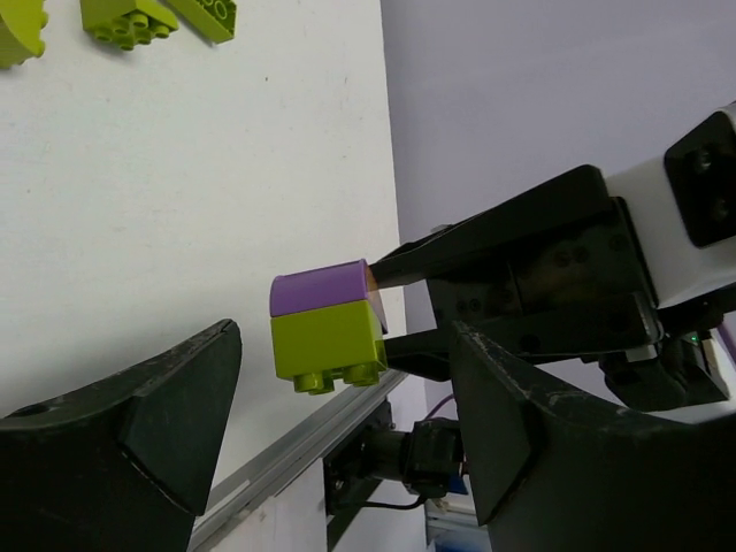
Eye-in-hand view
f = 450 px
end effector advance needed to reach the purple lego @ (349,282) (m): 0.018
